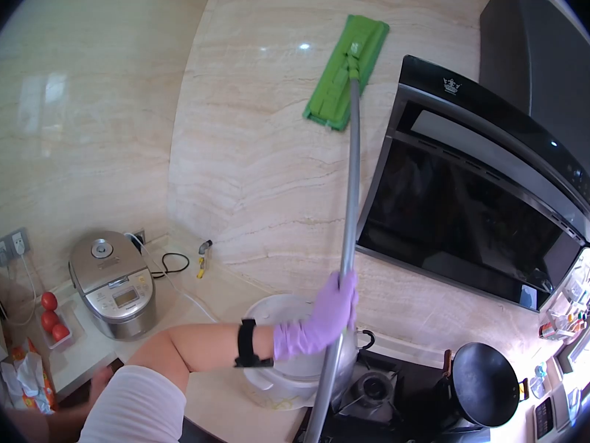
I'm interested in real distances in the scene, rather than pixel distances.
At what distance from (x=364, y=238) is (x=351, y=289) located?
3.264 ft

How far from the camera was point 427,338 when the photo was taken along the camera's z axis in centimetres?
69.9

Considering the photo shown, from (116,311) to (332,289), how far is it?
0.56 m

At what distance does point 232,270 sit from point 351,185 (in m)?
0.72

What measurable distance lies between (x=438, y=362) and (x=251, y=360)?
82.9 cm

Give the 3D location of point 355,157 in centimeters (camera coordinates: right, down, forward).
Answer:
(11.6, -12.2, 41.1)

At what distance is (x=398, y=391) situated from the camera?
1.839 ft

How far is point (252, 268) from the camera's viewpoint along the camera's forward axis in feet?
2.96

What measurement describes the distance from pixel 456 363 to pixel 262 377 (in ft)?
2.18

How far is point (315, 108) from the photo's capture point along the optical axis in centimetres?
61.1

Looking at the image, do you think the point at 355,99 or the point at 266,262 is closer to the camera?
the point at 355,99

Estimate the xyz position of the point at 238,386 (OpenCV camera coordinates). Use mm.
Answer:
(-140, 413, 443)

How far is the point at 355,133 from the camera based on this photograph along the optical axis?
42.7 cm

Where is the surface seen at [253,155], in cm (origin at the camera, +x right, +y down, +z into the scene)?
(-14.3, -22.5, 74.9)

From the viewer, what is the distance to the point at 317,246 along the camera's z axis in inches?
30.47

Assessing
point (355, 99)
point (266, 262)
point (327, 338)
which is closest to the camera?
point (327, 338)

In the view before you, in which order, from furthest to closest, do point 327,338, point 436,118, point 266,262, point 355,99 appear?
point 266,262 > point 355,99 > point 436,118 > point 327,338

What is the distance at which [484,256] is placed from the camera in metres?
1.11

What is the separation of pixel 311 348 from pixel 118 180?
2.906 ft

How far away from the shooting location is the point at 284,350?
279mm

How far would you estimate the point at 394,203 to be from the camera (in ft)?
3.81

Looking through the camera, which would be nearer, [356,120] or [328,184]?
[356,120]

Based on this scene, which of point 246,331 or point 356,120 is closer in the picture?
point 246,331
